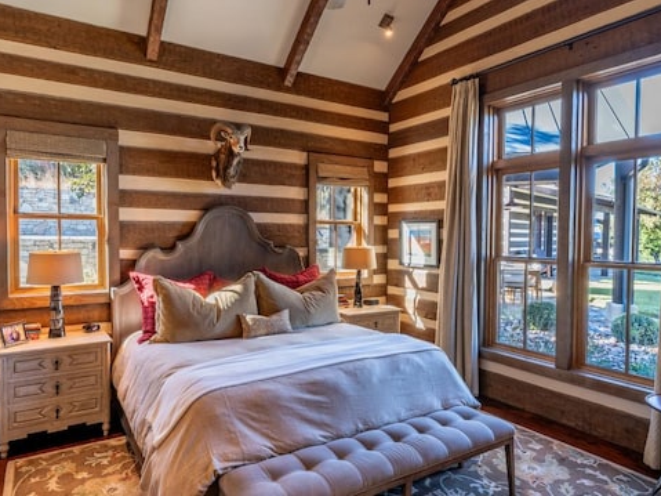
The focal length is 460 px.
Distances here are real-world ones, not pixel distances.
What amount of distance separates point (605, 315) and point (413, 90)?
9.75 ft

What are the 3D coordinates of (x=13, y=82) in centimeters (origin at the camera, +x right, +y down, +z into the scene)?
(-242, -126, 338)

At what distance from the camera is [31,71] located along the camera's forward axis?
3448 mm

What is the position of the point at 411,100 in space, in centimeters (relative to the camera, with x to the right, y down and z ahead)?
(90, -165, 512)

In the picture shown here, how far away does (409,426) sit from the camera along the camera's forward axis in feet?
8.13

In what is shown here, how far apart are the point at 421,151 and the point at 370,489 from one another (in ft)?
12.3

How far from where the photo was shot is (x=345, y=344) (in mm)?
3050

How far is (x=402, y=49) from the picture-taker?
4.99 m

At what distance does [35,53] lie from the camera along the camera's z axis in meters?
3.46

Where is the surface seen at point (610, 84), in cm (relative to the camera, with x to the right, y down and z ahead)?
(212, -124, 354)

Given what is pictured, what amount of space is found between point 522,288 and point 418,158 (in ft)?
5.79

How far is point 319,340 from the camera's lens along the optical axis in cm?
324

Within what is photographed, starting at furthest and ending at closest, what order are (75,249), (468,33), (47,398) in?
(468,33) > (75,249) > (47,398)

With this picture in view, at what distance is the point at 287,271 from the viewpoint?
181 inches

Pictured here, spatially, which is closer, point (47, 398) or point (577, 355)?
point (47, 398)

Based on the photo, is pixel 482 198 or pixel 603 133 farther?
pixel 482 198

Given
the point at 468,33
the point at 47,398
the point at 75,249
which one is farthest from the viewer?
the point at 468,33

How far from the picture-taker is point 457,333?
14.5 ft

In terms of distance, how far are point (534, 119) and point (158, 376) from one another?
3673 millimetres

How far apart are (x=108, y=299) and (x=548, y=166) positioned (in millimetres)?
3868

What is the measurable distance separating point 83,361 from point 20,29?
2566mm

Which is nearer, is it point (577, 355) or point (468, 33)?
point (577, 355)

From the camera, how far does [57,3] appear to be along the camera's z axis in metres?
3.48
